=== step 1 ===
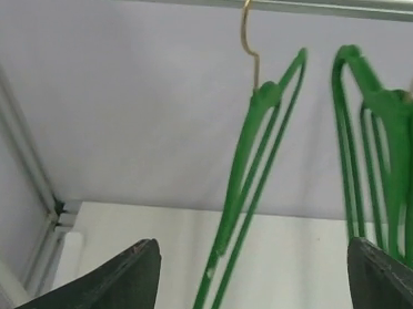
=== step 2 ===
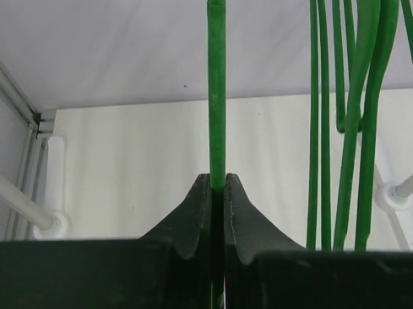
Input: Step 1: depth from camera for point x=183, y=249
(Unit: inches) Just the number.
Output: 29.3
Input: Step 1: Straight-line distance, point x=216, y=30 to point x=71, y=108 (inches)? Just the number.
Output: 10.2
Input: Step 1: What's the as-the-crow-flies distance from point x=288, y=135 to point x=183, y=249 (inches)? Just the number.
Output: 10.5
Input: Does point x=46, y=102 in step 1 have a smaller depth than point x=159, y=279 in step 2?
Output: nope
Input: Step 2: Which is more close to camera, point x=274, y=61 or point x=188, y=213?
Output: point x=188, y=213
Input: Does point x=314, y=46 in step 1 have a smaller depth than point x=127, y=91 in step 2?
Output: yep
